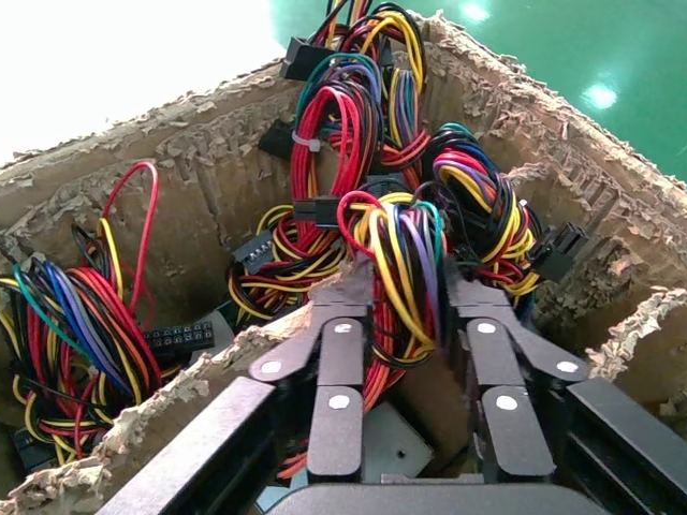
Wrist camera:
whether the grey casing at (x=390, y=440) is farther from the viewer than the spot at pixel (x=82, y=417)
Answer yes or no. yes
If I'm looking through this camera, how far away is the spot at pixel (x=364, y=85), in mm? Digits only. 194
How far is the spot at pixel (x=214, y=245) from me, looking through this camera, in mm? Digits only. 255
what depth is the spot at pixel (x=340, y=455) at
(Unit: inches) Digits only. 3.0
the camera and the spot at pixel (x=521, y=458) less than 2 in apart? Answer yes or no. no
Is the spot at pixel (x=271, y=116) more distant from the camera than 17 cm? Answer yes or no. yes
